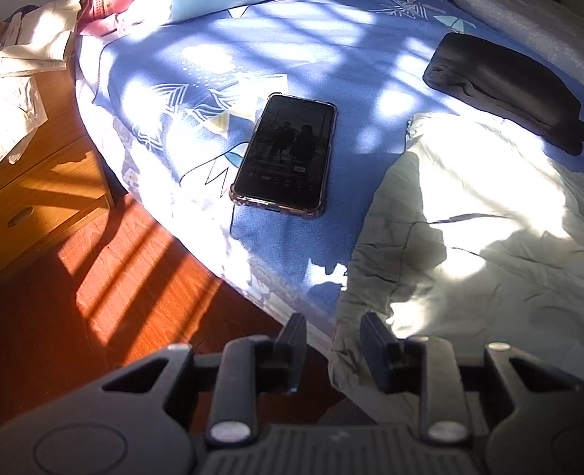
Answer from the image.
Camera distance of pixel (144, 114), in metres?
0.391 metres

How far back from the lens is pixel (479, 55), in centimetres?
53.3 centimetres

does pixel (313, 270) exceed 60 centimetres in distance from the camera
no

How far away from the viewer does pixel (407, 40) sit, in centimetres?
60.1 centimetres

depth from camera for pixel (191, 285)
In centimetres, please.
80.5 centimetres

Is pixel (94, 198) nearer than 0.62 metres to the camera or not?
no

